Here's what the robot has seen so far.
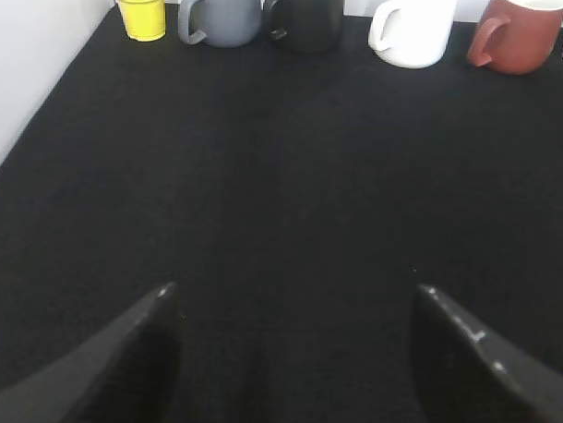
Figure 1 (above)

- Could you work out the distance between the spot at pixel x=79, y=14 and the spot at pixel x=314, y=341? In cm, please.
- 46 cm.
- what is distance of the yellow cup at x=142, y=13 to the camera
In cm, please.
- 50 cm.
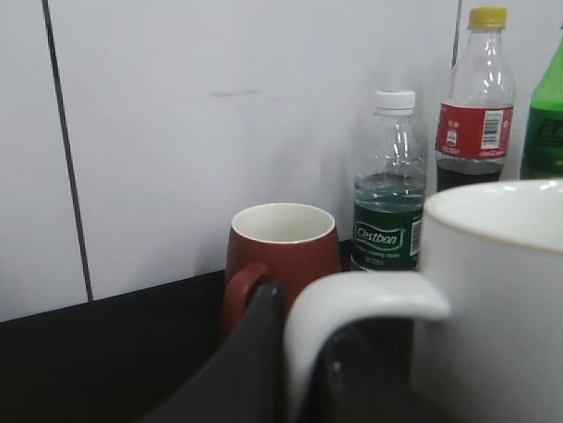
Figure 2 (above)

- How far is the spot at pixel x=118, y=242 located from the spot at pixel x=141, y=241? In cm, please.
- 1 cm.
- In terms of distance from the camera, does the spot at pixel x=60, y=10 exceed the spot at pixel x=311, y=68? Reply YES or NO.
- NO.
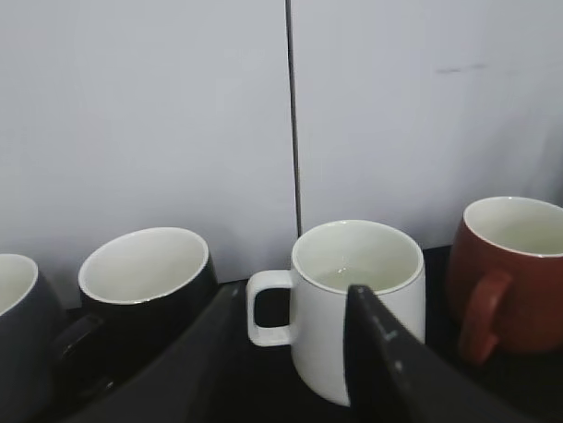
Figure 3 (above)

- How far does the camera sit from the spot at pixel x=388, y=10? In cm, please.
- 34 cm.
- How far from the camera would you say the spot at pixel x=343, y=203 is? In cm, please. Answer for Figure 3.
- 42 cm.
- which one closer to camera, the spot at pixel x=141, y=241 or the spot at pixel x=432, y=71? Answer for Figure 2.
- The spot at pixel x=141, y=241.
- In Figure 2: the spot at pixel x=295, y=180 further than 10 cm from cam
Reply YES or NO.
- YES.
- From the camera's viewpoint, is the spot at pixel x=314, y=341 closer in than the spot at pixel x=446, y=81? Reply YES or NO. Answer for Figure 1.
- YES.
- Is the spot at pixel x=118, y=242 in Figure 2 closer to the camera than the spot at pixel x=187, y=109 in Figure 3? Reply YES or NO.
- YES.
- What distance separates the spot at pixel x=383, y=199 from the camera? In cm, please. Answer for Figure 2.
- 20 cm.
